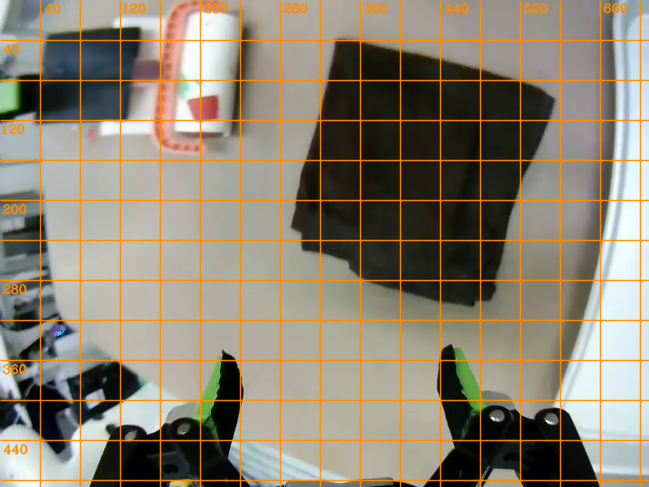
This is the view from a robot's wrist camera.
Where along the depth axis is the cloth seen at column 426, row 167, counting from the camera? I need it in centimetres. 23.6
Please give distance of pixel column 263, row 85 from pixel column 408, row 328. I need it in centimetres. 23.5
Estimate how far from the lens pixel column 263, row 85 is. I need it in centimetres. 29.7
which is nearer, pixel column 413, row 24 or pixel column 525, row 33 pixel column 525, row 33
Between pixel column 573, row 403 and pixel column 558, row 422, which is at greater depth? pixel column 573, row 403
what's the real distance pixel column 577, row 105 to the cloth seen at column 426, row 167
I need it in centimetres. 11.7
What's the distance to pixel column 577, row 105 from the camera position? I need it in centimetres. 19.3
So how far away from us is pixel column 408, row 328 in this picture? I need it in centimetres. 28.0
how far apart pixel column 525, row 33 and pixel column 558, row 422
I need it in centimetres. 24.0
